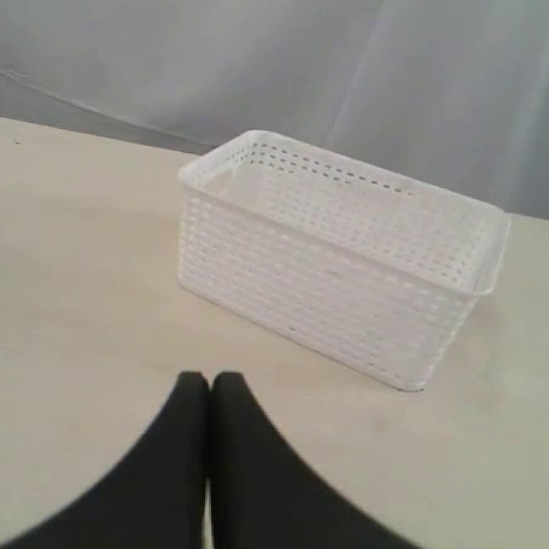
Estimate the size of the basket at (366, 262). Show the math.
True size ≈ 19.1 cm
Edge pixels: (184, 208), (472, 306)
Size in the image = √((472 - 184)² + (306 - 208)²) = 304 px
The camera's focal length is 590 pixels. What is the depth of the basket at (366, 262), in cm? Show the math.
Distance from the camera = focal length · true size / size in the image = 590 · 19.1 / 304 = 37.1 cm
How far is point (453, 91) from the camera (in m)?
0.884
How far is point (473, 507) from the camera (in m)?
0.332
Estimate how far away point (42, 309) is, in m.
0.419
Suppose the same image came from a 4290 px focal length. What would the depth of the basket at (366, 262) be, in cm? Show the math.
Distance from the camera = focal length · true size / size in the image = 4290 · 19.1 / 304 = 269.5 cm
